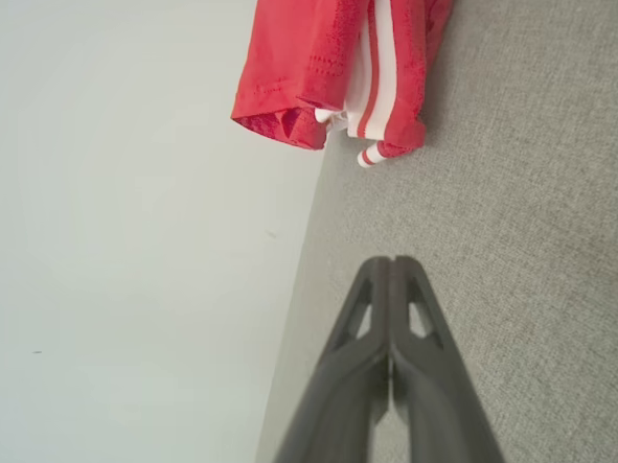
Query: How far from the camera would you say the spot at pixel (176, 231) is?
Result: The spot at pixel (176, 231) is at a depth of 63.7 centimetres.
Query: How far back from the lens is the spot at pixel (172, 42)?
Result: The range from the camera to the spot at pixel (172, 42) is 53.8 centimetres.
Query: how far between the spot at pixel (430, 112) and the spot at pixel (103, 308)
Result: The real-world distance between the spot at pixel (430, 112) and the spot at pixel (103, 308) is approximately 51.5 centimetres.
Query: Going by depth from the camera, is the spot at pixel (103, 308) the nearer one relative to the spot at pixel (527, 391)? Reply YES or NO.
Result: NO
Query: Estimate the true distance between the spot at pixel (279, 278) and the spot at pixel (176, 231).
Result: The distance of the spot at pixel (279, 278) from the spot at pixel (176, 231) is about 13.6 centimetres.
